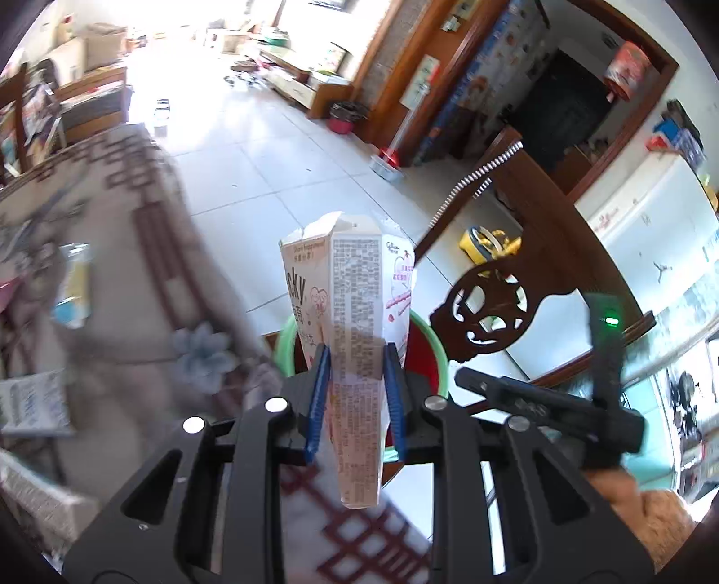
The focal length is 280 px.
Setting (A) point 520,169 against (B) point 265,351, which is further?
(A) point 520,169

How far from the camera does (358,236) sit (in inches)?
4.44

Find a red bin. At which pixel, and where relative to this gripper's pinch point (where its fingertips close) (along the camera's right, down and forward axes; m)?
(434,355), offset (0.118, 0.078, 0.273)

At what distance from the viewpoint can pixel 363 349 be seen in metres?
0.12

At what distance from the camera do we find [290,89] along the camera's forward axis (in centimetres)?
212.2

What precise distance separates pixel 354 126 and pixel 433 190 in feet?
2.92

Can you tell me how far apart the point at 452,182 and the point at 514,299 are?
89.49 inches

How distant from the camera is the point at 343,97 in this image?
2093mm

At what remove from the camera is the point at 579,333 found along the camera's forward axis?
1.20m

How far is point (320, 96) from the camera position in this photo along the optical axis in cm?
198.7

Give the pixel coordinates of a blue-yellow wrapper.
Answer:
(74, 287)

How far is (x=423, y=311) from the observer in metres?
1.37

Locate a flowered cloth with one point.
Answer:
[113, 269]

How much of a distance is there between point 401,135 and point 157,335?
1937mm

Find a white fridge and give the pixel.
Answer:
[647, 215]

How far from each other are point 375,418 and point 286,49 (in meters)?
3.65

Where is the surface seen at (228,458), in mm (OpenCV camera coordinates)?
(-38, 53, 63)

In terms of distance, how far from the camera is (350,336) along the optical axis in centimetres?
11.6

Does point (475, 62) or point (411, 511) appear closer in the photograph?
point (411, 511)

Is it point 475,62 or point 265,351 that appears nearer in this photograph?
point 265,351

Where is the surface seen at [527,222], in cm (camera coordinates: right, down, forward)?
(28.1, -9.9, 39.0)
